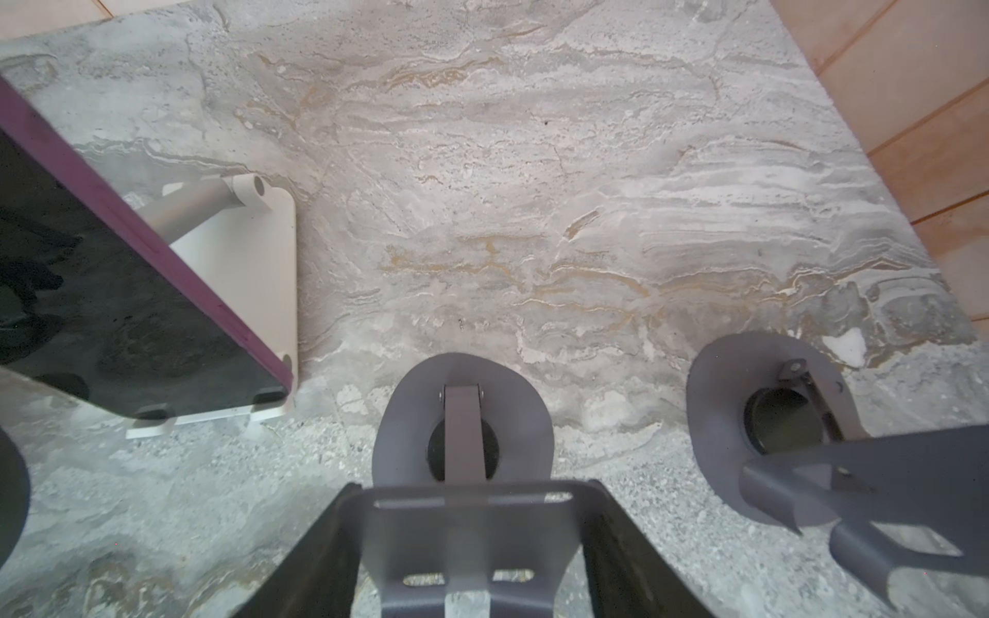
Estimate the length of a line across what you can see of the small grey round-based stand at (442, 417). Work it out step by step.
Real size ~ 8.1 cm
Opposite edges: (381, 420), (549, 414)
Apparent size = sqrt((549 - 381)**2 + (420 - 414)**2) = 168 px
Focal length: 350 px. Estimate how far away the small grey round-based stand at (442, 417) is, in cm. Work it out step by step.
Distance from the camera = focal length * real size / apparent size = 350 * 8.1 / 168 = 16.9 cm
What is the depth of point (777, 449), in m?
0.159
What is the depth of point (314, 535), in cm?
7.3
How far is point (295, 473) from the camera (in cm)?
16.1
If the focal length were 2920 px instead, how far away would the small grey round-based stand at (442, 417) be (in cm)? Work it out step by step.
Distance from the camera = focal length * real size / apparent size = 2920 * 8.1 / 168 = 140.8 cm
